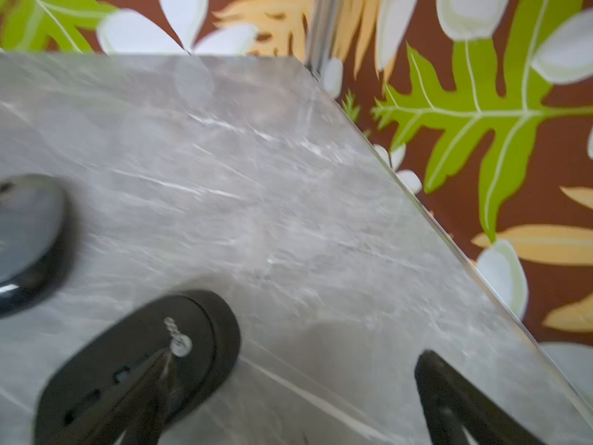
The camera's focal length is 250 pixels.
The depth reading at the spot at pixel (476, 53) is 24.9 cm.
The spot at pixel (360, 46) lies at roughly 39.2 cm from the camera.
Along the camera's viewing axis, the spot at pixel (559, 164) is 21.1 cm out.
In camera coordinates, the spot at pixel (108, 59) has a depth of 33.1 cm.
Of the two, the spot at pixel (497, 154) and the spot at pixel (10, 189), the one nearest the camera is the spot at pixel (10, 189).
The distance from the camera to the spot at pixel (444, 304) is 20.6 cm.
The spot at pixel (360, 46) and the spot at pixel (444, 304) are 37.1 cm apart.
